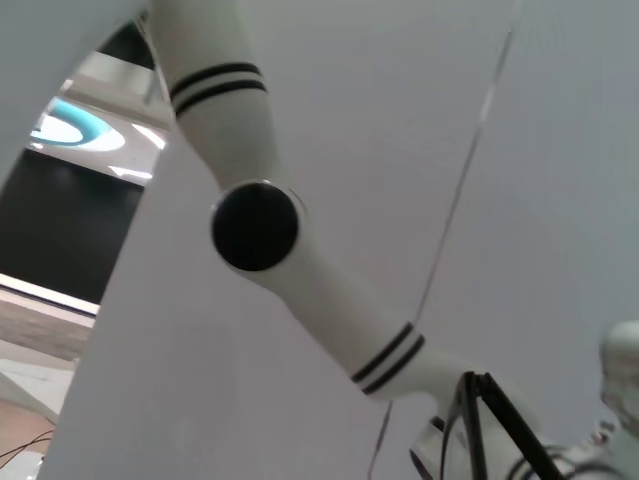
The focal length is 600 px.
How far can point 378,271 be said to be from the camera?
694mm

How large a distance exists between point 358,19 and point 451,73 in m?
0.120

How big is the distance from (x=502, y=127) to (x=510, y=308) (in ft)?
0.679

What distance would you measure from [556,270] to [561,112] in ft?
0.590

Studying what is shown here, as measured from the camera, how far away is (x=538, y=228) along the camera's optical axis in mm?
705

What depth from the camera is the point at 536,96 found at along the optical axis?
0.677 metres

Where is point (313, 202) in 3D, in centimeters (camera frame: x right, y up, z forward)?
(-1.5, 4.5, 69.2)

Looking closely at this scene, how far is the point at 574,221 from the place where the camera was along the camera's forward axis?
2.320 feet

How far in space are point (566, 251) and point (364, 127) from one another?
0.276 meters

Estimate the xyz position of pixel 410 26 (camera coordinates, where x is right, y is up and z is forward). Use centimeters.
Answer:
(9.4, 24.0, 68.1)

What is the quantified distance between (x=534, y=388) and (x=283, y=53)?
0.477 meters

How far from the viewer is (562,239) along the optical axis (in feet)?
2.321

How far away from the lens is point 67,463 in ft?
2.156

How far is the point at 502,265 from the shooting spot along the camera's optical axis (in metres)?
0.703

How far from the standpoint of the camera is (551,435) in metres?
0.702

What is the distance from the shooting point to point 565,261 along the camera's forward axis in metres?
0.708

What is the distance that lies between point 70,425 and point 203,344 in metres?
0.165

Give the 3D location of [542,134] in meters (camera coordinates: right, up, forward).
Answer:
(0.242, 0.120, 0.681)
